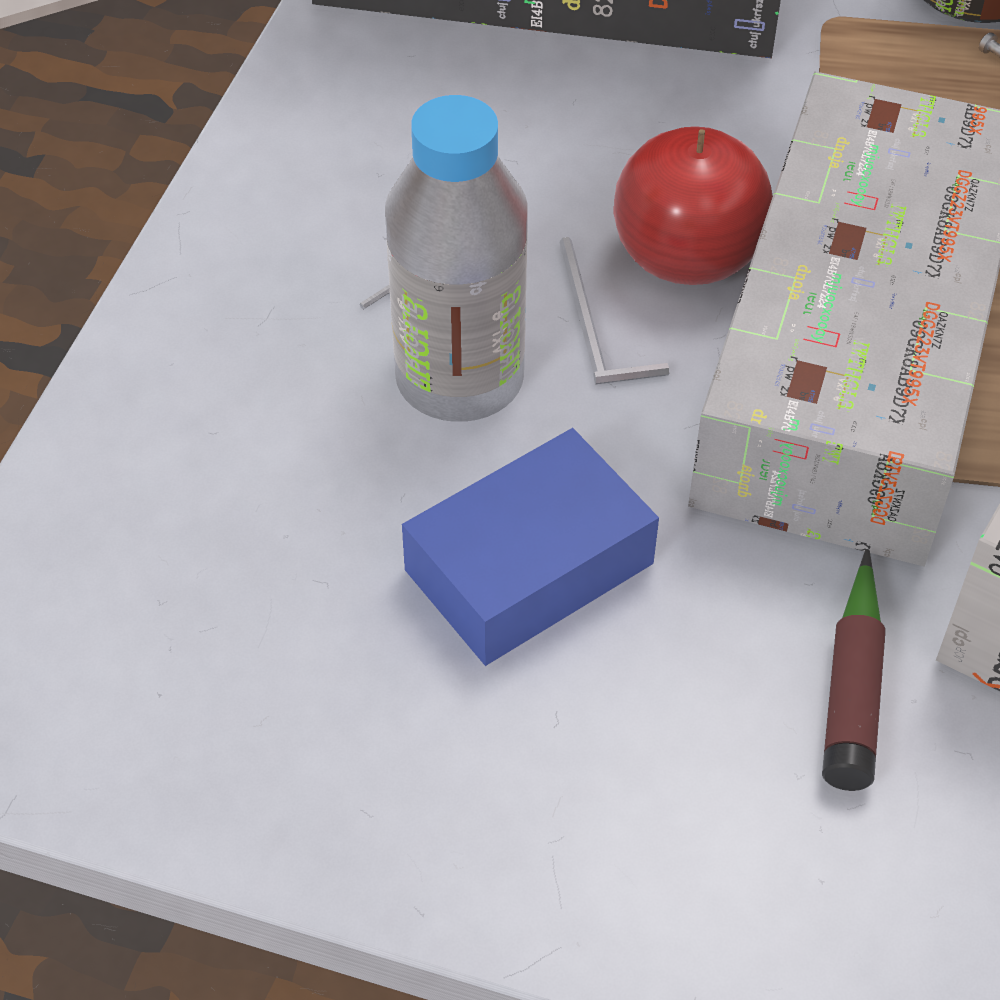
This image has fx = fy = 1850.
depth reading for pixel column 160, row 394:
73 centimeters.
distance camera to the marker at column 855, row 687:
63 centimeters.
the box at column 859, row 323 observed depth:
68 centimeters.
depth reading for the bottle at column 457, row 265:
66 centimeters.
the block at column 529, row 545 camera depth:
66 centimeters.
depth at pixel column 986, row 612:
62 centimeters.
